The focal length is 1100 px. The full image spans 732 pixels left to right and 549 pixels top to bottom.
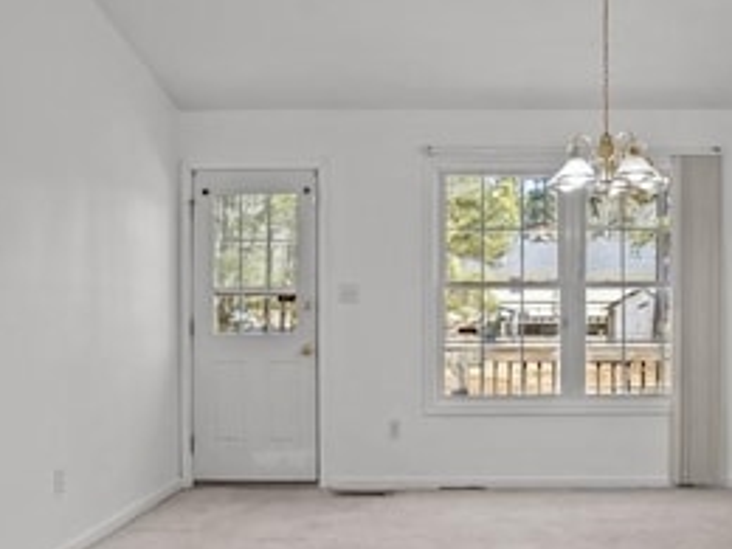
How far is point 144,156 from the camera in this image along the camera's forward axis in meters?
6.46

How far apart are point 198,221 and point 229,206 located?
0.21m

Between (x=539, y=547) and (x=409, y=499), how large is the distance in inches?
56.0

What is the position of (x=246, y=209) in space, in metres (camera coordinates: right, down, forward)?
(-0.75, -0.41, 7.13)

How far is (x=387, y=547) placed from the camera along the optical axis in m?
5.26

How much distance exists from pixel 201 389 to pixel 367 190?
165 centimetres

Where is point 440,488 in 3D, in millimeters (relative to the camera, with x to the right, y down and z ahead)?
(471, 1330, 6788)

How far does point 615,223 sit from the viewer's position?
6.83 metres

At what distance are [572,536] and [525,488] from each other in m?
1.34

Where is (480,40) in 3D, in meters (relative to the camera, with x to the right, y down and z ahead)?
(0.62, -1.26, 5.89)

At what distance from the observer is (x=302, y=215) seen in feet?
23.1

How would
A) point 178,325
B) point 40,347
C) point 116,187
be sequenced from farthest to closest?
point 178,325
point 116,187
point 40,347

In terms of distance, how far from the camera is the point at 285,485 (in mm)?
6986

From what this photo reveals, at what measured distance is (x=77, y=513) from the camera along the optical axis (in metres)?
5.37

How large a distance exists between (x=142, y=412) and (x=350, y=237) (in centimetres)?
164

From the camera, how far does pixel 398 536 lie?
18.1 feet

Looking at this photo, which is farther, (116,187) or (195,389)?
(195,389)

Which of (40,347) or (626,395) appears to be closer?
(40,347)

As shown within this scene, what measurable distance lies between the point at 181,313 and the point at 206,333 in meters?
0.20

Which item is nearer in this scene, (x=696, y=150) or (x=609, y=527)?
(x=609, y=527)

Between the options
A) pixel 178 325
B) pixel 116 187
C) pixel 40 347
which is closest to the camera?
pixel 40 347

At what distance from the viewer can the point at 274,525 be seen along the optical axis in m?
5.85

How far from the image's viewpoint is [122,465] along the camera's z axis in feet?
19.8
